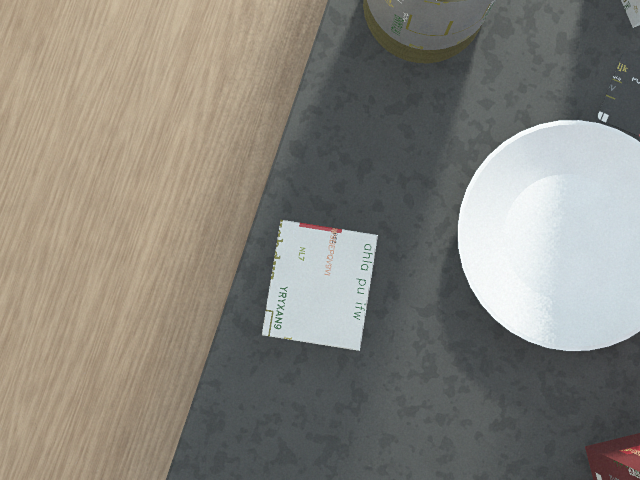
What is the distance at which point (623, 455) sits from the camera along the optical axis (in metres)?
0.72

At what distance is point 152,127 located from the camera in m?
1.64

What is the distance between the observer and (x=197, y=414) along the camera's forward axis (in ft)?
2.59

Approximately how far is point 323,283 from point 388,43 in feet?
0.57

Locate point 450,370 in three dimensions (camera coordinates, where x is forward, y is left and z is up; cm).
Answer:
(79.3, -9.1, -9.1)

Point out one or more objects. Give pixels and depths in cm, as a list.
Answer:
- box (320, 285): 76.7 cm

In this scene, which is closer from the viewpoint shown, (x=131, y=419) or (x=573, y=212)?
(x=573, y=212)

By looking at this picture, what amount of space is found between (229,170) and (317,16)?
0.26 meters

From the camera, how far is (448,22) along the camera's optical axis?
2.293 ft

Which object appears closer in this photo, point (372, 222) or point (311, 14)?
point (372, 222)

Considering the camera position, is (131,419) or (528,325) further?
(131,419)

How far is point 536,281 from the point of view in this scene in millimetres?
793

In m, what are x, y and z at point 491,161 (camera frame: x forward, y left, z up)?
(0.780, -0.118, 0.054)

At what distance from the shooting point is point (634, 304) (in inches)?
30.73

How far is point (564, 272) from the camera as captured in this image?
0.79 metres

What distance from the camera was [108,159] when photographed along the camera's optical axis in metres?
1.63

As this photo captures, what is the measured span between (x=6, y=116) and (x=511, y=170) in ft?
3.41

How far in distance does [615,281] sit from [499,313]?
89 mm
